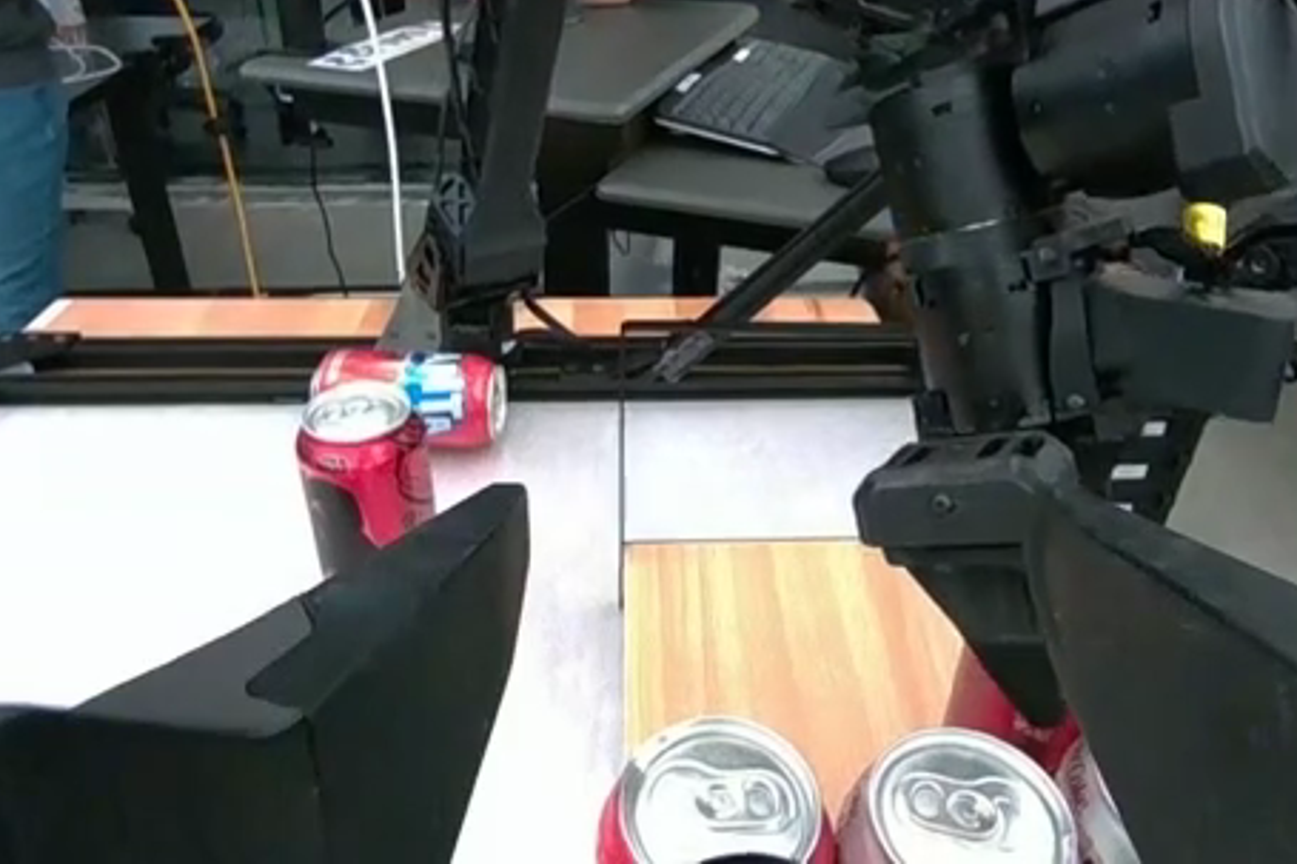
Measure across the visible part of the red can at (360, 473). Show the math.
Actual size ≈ 5.9 cm
Opposite edges: (306, 485), (426, 459)
Size in the image = √((426 - 306)² + (485 - 459)²) = 123 px
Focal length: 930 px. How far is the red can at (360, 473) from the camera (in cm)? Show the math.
Depth = focal length · actual size / size in the image = 930 · 5.9 / 123 = 44.6 cm
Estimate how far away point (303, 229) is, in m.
2.834
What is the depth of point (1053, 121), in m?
0.256
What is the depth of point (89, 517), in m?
0.569
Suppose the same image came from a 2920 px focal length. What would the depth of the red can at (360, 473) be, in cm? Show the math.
Depth = focal length · actual size / size in the image = 2920 · 5.9 / 123 = 140.1 cm
